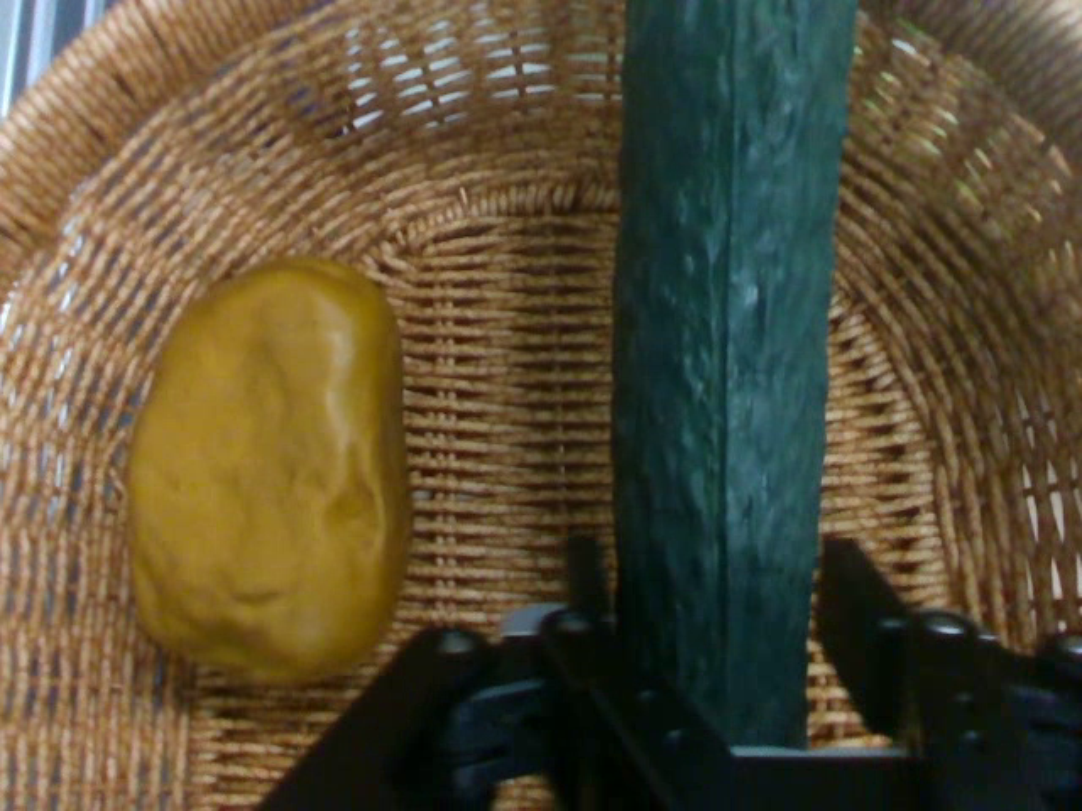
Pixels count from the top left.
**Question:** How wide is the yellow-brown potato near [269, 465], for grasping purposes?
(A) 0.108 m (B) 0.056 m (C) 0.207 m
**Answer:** (B)

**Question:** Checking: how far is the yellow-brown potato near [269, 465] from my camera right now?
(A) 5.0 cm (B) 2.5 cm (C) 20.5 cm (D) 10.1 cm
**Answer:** (C)

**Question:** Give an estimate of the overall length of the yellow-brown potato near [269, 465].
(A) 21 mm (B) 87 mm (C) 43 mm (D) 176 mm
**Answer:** (B)

